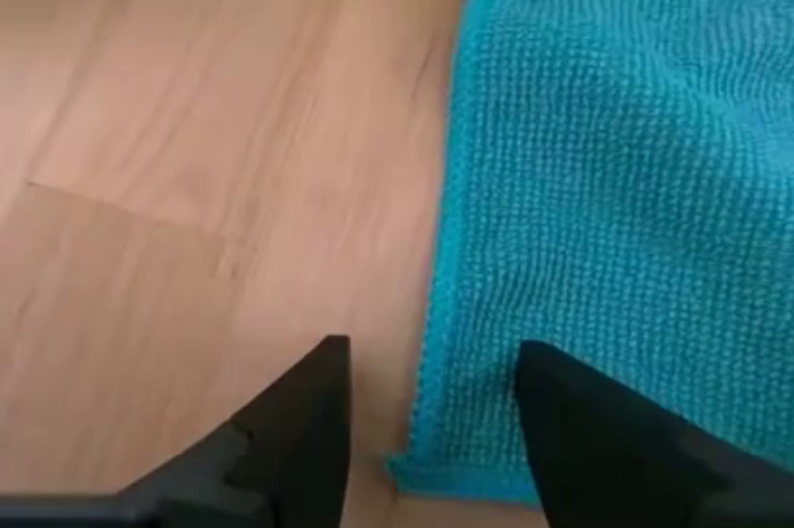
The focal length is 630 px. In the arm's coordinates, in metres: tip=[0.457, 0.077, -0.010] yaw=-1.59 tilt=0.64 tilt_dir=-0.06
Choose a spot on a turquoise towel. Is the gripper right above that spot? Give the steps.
Turquoise towel: at (710, 226)
Going straight down, the gripper lands at: (428, 385)
Offset right in the image ≈ 0.048 m
Offset up in the image ≈ 0.026 m
Image right, in the arm's axes = (cos(yaw), sin(yaw)) = (cos(-1.59), sin(-1.59)) = (-0.019, -1.000)
Image up, in the arm's axes = (-sin(yaw), cos(yaw)) = (1.000, -0.019)
Move = offset right · image right + offset up · image up = 0.048 · (-0.019, -1.000) + 0.026 · (1.000, -0.019) = (0.025, -0.048) m
Target = tip + move = (0.457, 0.077) + (0.025, -0.048) = (0.482, 0.029) m
Length of the move = √(0.025² + (-0.048)²) = 0.054 m
Lined up (within 0.02 m)? 0.054 ≥ 0.02, so no
